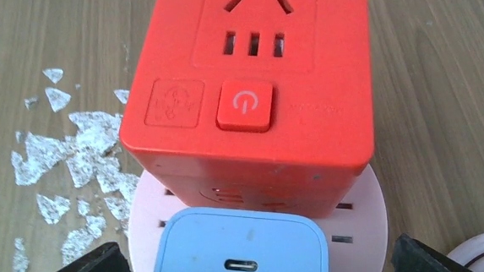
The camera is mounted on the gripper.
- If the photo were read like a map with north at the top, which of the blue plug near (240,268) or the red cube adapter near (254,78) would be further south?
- the blue plug
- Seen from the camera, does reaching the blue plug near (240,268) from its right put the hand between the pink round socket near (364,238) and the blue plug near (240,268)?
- yes
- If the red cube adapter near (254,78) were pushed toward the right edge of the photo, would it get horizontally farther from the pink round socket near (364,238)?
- no
